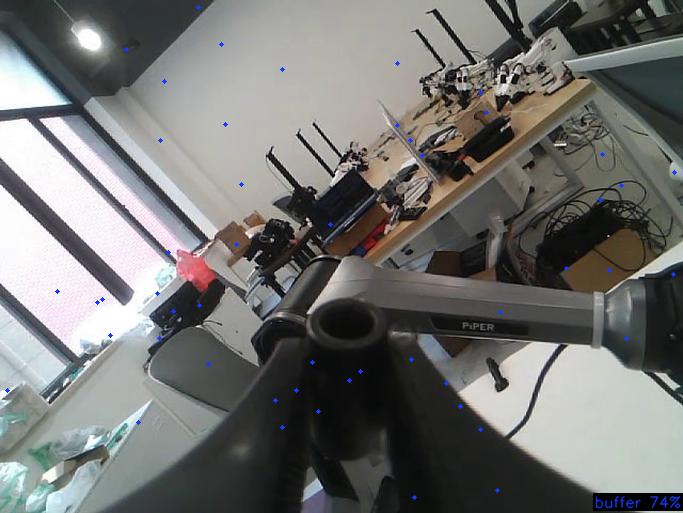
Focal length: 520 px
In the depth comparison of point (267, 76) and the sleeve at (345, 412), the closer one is the sleeve at (345, 412).
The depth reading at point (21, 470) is 2.07 m.
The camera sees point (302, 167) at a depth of 5.52 m.
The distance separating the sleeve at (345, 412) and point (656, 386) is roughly 0.65 m.
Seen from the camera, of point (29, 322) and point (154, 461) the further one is point (29, 322).
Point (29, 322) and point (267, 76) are 3.19 m apart.
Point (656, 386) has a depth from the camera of 0.62 m.
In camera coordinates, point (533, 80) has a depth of 2.02 m.
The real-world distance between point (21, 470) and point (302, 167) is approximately 3.90 m.
